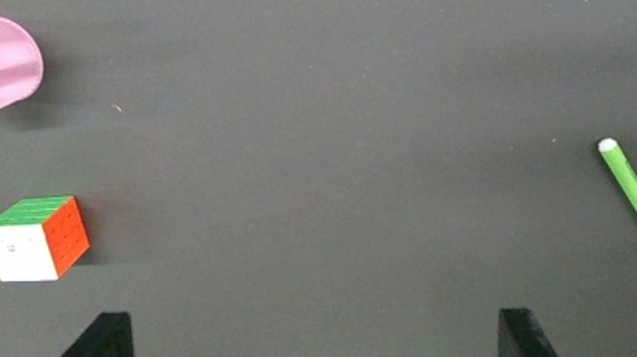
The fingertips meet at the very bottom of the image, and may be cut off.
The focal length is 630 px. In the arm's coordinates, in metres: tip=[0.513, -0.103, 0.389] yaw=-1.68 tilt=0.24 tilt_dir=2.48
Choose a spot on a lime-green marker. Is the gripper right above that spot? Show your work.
Lime-green marker: pixel (608, 147)
Spot straight below the gripper: (404, 51)
Gap right in the picture ~ 0.177 m
Gap up in the picture ~ -0.081 m
Picture right, in the arm's axes = (cos(yaw), sin(yaw)) = (cos(-1.68), sin(-1.68)) = (-0.109, -0.994)
Picture up, in the arm's axes = (-sin(yaw), cos(yaw)) = (0.994, -0.109)
Move = gap right * picture right + gap up * picture up = 0.177 * (-0.109, -0.994) + (-0.081) * (0.994, -0.109) = (-0.100, -0.167) m
New position = tip + move = (0.513, -0.103) + (-0.100, -0.167) = (0.413, -0.270) m
Length of the move = sqrt((-0.100)**2 + (-0.167)**2) = 0.195 m
Lined up (within 0.02 m)? 0.195 >= 0.02, so no
